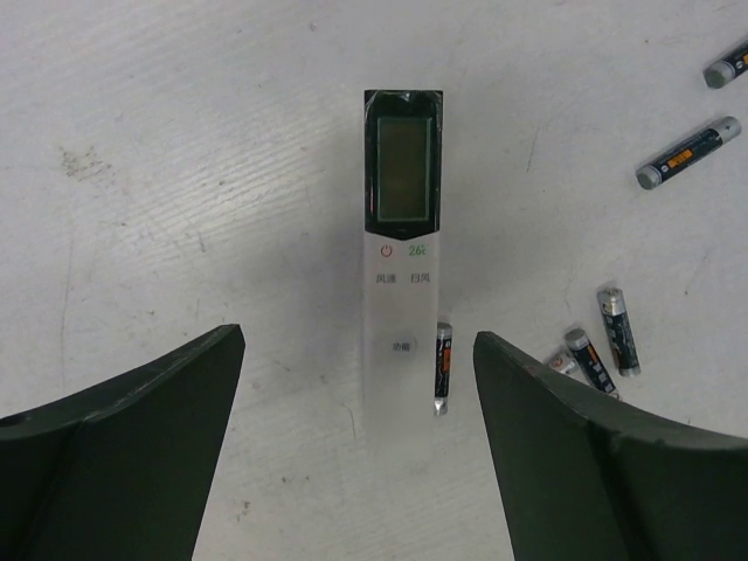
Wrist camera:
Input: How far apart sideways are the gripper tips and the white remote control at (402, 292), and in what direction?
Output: 1.7 cm right.
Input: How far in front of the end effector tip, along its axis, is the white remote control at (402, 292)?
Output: 3.1 cm.
